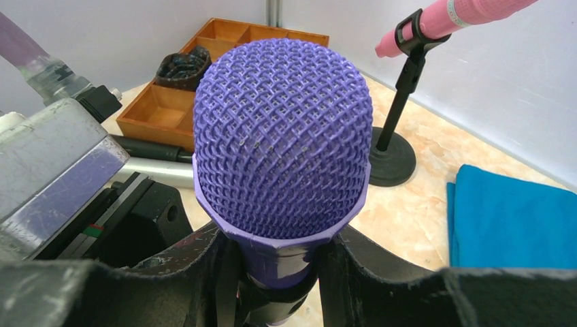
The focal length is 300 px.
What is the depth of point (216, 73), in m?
0.073
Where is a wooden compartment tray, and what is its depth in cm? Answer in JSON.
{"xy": [157, 114], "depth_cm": 46.6}
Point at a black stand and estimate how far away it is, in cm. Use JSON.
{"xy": [393, 159], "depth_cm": 41.6}
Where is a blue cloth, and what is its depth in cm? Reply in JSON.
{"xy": [512, 214], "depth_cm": 36.2}
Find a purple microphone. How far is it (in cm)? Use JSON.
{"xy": [283, 107], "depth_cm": 6.8}
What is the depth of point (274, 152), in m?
0.067
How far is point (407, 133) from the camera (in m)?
0.472
